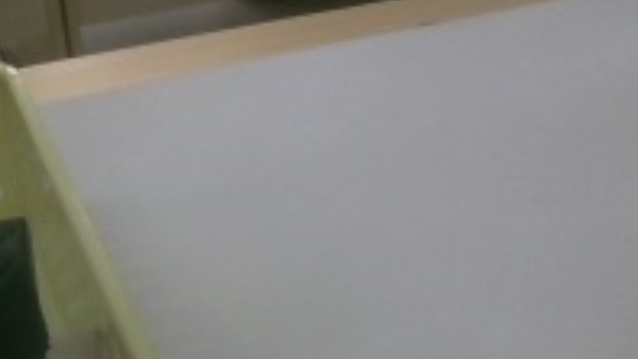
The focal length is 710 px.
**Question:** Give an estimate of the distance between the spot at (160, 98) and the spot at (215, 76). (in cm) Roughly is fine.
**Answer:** 5 cm.

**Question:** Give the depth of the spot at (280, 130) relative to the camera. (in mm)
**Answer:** 434 mm.

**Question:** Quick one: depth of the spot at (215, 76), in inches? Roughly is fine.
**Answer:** 19 in.

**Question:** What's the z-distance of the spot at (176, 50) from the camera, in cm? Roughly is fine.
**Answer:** 56 cm.

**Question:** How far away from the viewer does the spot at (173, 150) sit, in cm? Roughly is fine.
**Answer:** 41 cm.

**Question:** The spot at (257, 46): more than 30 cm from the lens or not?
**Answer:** Yes.

